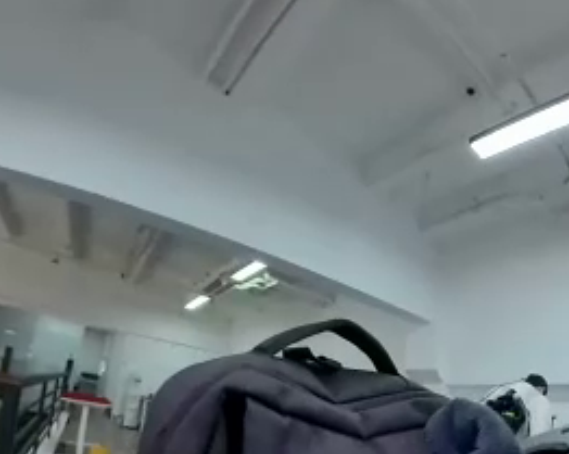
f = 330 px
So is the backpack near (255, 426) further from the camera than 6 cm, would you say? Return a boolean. True
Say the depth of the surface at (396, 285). 314.2 cm.
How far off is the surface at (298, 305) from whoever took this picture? 498.6 cm.
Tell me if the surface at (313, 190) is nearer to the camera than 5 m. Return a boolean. True
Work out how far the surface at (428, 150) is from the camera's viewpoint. 284.0 cm.
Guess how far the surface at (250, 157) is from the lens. 267.7 cm.
